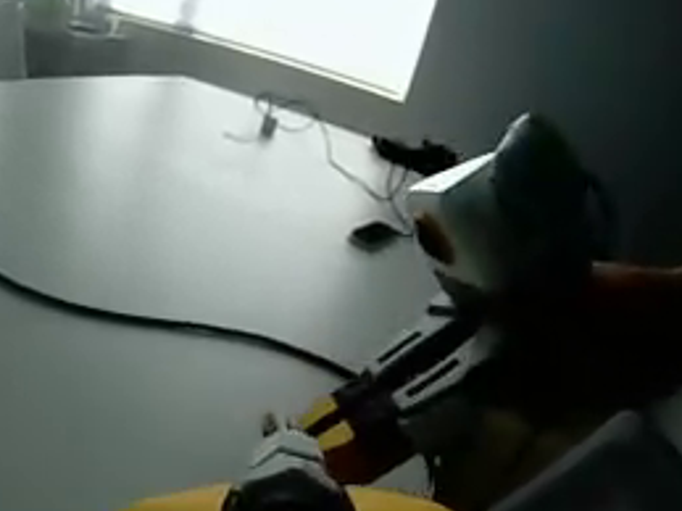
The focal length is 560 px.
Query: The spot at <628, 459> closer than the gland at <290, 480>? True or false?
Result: False
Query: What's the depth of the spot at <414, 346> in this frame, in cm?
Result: From the viewpoint of this photo, the spot at <414, 346> is 28.2 cm away.
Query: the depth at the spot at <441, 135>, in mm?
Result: The range from the camera to the spot at <441, 135> is 2337 mm.
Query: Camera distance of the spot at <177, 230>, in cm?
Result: In camera coordinates, the spot at <177, 230> has a depth of 71.7 cm.
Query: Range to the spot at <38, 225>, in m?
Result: Seen from the camera, the spot at <38, 225> lies at a depth of 0.589 m.
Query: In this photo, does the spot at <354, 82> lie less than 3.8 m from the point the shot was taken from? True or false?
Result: True
